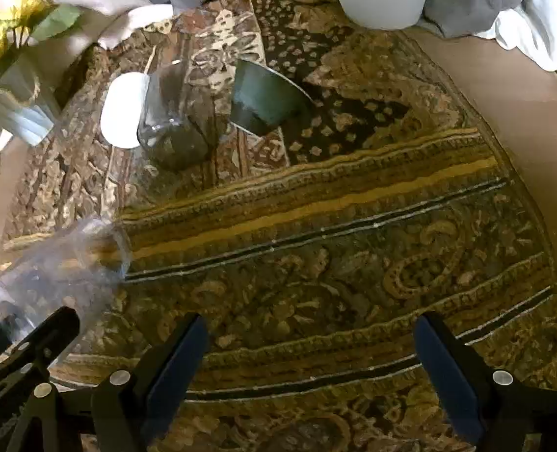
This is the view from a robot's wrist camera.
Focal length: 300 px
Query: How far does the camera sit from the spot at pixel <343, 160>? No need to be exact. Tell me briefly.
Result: I'd estimate 236 millimetres.
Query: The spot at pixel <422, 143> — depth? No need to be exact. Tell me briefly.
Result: Maybe 224 millimetres.
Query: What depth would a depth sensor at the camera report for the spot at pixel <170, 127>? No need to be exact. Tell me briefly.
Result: It's 226 millimetres away.
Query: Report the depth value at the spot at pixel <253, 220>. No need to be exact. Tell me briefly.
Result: Maybe 232 millimetres.
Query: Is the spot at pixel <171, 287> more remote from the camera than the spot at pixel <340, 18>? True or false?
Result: False
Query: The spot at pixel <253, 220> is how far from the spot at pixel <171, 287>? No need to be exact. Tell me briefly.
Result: approx 85 millimetres
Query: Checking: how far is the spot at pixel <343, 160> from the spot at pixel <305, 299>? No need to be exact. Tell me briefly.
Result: Roughly 115 millimetres.
